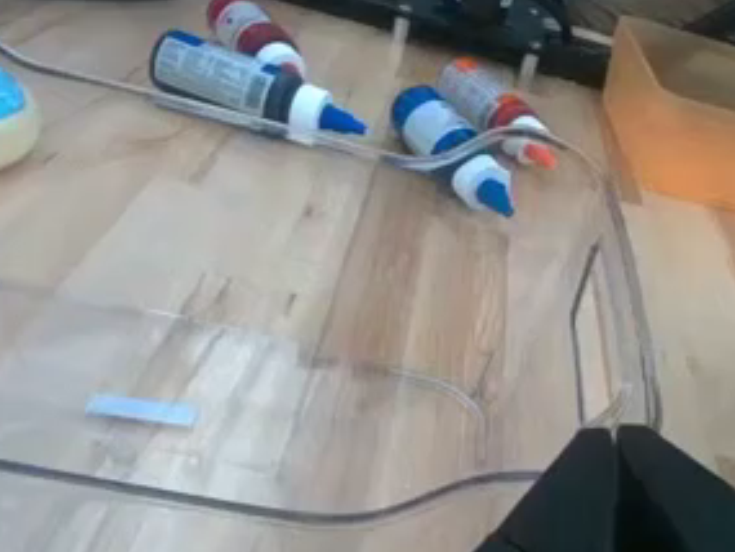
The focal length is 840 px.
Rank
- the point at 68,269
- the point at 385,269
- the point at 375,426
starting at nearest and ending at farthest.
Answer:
the point at 375,426 → the point at 68,269 → the point at 385,269

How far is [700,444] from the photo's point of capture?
333 millimetres

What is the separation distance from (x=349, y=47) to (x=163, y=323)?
373mm

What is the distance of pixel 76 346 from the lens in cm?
32.6

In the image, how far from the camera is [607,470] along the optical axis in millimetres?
86

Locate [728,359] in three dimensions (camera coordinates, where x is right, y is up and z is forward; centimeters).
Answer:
(17.9, -4.2, 39.1)

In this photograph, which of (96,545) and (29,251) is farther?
(29,251)

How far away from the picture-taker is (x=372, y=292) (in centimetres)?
38.7

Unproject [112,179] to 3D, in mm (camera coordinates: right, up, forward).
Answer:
(-116, 45, 428)

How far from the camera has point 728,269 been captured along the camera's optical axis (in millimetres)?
473

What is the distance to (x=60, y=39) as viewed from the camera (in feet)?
1.823

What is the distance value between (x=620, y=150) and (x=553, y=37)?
16.6 centimetres

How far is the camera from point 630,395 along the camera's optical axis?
0.349 metres

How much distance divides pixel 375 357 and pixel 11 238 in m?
0.155

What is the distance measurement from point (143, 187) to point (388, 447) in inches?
7.71

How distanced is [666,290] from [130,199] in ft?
0.895

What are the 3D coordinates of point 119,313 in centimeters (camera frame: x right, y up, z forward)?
(-9.2, -1.5, 34.5)

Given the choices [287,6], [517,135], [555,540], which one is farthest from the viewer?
[287,6]

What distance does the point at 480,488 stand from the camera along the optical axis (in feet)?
0.968

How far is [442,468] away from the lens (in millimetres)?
301

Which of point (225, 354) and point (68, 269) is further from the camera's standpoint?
point (68, 269)

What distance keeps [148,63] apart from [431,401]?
32.4cm

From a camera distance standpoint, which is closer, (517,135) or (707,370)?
(707,370)
